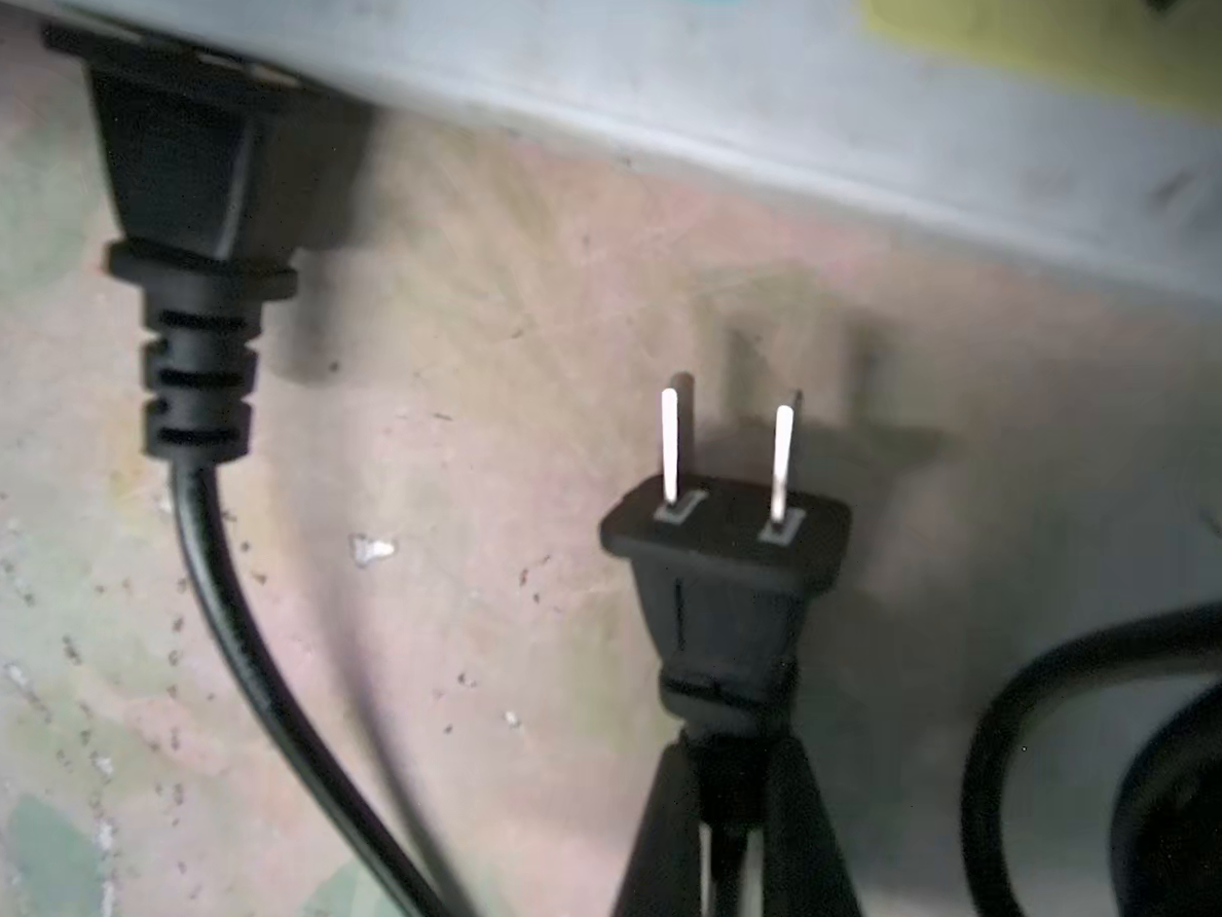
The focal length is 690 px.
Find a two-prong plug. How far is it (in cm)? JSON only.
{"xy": [736, 549], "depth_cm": 7.9}
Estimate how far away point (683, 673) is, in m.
0.084
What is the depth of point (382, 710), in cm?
10.6
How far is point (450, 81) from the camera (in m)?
0.068
